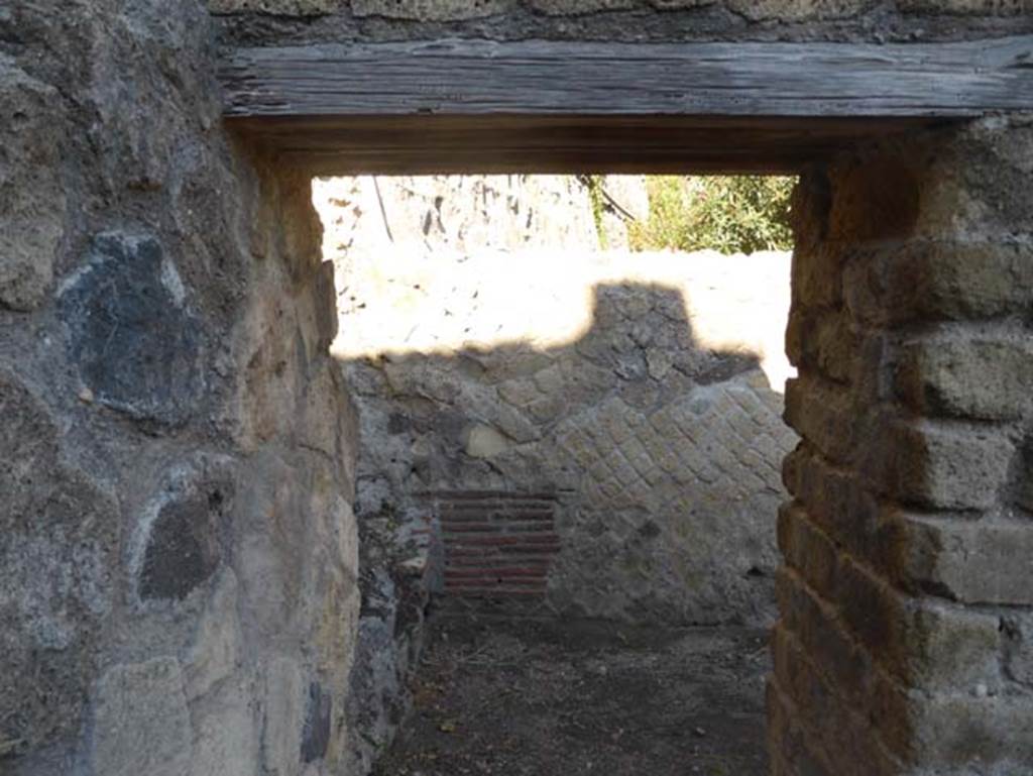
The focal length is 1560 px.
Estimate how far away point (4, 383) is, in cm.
236.8
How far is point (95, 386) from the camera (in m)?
2.463
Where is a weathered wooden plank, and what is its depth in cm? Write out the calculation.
Location: (559, 145)
Edges: (244, 130), (926, 120)
Size in pixels = sqrt((926 - 244)^2 + (130 - 120)^2) = 682 px
True size ≈ 122.5 cm
Depth = focal length * true size / size in pixels = 1560 * 122.5 / 682 = 280.2 cm
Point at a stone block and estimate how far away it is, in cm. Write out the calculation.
Location: (135, 330)
Edges: (100, 234), (168, 423)
Size in pixels = sqrt((168 - 100)^2 + (423 - 234)^2) = 201 px
True size ≈ 32.1 cm
Depth = focal length * true size / size in pixels = 1560 * 32.1 / 201 = 249.1 cm
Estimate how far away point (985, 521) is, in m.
2.667
